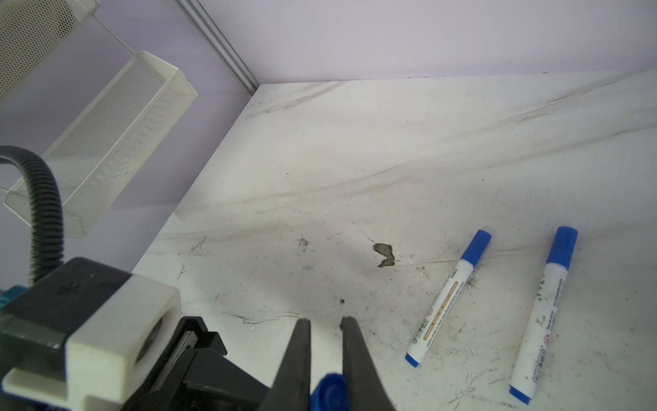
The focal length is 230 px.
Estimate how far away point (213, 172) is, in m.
0.561
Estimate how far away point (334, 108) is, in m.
0.446
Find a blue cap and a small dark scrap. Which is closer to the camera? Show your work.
Blue cap: at (562, 249), depth: about 19.5 cm
Small dark scrap: at (384, 249), depth: about 27.9 cm
Comparison: 19.5 < 27.9
Answer: blue cap
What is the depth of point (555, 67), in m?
0.272
